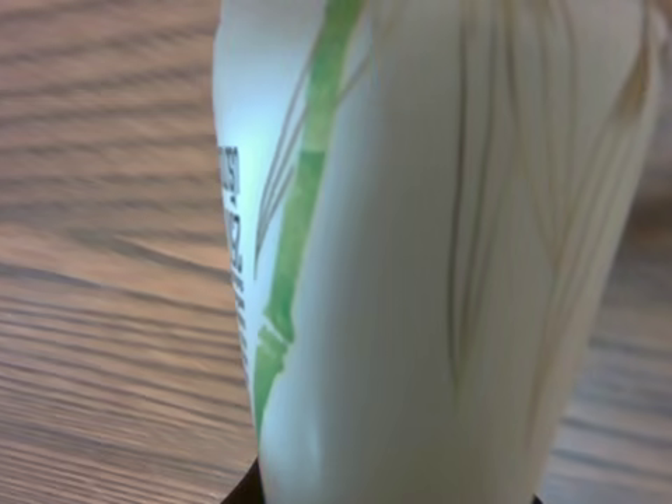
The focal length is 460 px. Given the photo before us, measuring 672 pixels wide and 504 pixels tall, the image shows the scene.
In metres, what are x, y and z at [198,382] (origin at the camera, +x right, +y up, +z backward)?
(-0.038, -0.036, -0.129)

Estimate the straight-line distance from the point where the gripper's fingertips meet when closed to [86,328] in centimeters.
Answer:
8.8

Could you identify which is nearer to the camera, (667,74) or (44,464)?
(667,74)

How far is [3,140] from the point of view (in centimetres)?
11.7

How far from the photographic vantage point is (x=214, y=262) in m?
0.112

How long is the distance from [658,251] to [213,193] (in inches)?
3.62

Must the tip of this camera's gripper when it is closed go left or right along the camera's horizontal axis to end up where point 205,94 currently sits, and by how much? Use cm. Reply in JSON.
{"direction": "left", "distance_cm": 3.4}

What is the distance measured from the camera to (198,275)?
11.5cm

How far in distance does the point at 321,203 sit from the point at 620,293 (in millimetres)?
64

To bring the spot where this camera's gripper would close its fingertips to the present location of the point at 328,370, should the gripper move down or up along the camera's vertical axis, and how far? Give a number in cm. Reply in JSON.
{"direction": "up", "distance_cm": 1.8}

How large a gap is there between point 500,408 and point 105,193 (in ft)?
0.330

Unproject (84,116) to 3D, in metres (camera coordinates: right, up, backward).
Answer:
(-0.057, 0.031, -0.107)

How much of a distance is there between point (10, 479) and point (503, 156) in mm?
211

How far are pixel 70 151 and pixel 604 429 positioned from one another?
139 mm

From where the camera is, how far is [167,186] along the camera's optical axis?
0.108 m

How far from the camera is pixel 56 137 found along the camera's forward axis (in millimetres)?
112

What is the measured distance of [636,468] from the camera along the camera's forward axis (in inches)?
3.88

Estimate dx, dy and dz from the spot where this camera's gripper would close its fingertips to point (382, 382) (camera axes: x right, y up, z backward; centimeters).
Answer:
(0.0, 1.7, 3.4)

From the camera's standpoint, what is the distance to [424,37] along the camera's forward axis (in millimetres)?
60

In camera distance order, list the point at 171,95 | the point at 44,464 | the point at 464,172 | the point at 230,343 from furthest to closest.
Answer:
the point at 44,464 > the point at 230,343 > the point at 171,95 > the point at 464,172

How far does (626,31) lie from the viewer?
68 mm

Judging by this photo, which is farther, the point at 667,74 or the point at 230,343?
the point at 230,343

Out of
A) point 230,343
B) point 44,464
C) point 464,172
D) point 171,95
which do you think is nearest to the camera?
point 464,172

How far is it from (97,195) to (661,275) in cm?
12.6

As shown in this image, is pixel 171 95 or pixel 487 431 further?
pixel 171 95

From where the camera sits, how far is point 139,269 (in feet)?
0.393

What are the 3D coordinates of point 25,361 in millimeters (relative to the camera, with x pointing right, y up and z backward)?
(-96, -34, -149)
